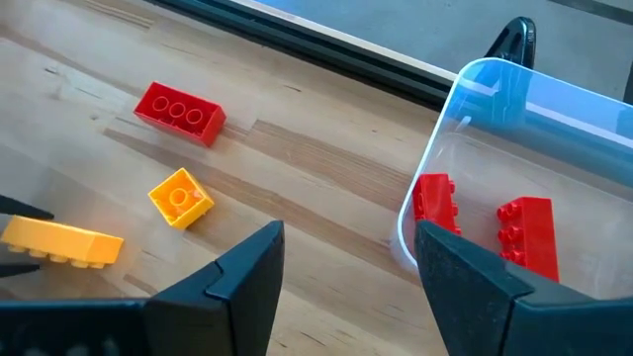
[request] Suppose a toy car drives from the red block seen at x=188, y=117 straight to the photo's right side. Does it have to cross the middle of the photo?
[reply] Yes
[request] Is a left pan the correct fix for the red block seen at x=188, y=117 being off-centre?
[reply] Yes
[request] If the photo is rotated 180 degrees, on which side of the small orange block seen at x=181, y=199 does the yellow block seen at x=60, y=241 appear, left or right?
[reply] Right
[request] Numbering them 1 and 2 from the right in this photo, which gets number 1, the yellow block seen at x=60, y=241 or the small orange block seen at x=181, y=199?
[reply] The small orange block
[request] If a scanner read this picture from top to bottom, which of the red block seen at x=188, y=117 or the small orange block seen at x=181, y=199 would get scanned first?
[reply] The red block
